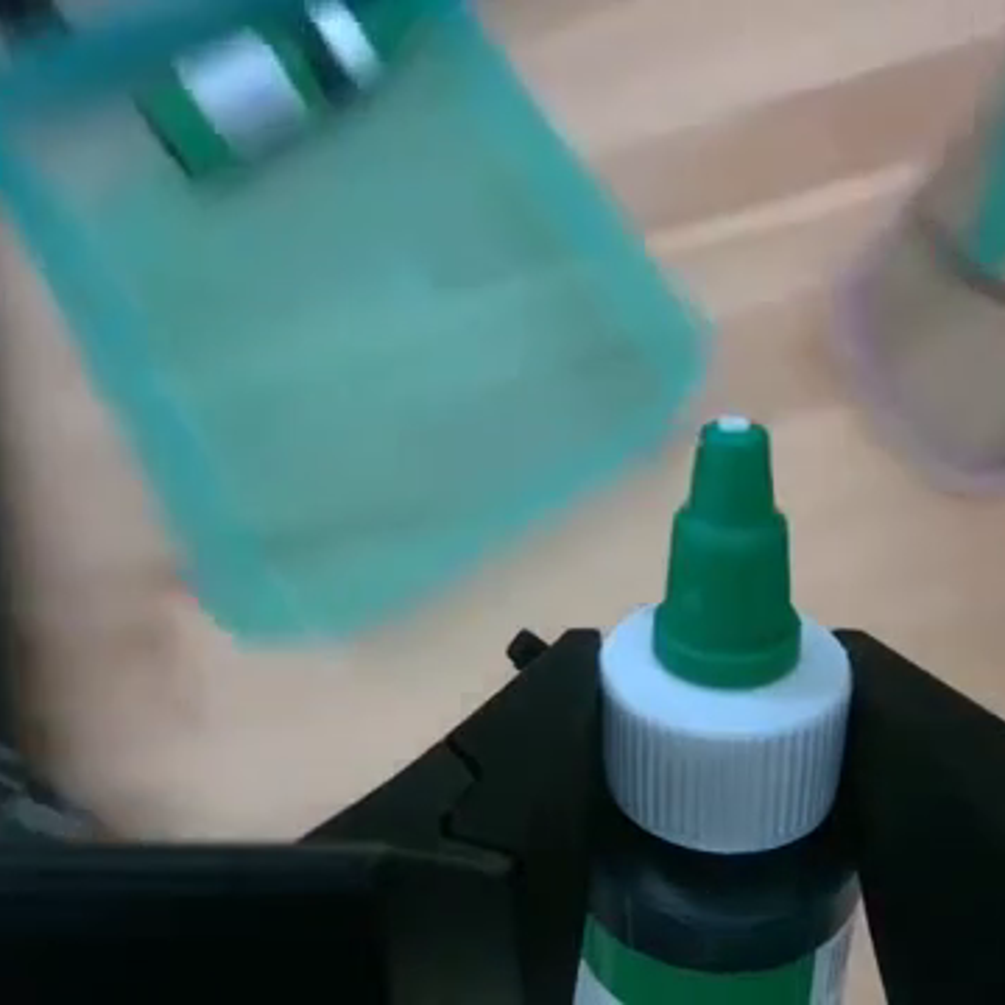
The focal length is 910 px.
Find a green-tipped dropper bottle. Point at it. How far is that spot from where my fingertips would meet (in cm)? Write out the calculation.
Where the fingertips would meet: pixel (708, 670), depth ≈ 11.0 cm
Green-tipped dropper bottle: pixel (724, 674), depth ≈ 8.6 cm
Ahead = object depth − fingertip depth = 8.6 − 11.0 = -2.4 cm
Right of the fingertips ≈ -0.1 cm
Down from the fingertips ≈ -0.4 cm
Distance = √(ahead² + right² + down²) = √((-2.4)² + (-0.1)² + (-0.4)²) = 2.4 cm
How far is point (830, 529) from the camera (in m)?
0.35
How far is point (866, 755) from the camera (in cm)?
8.7
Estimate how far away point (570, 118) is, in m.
0.40
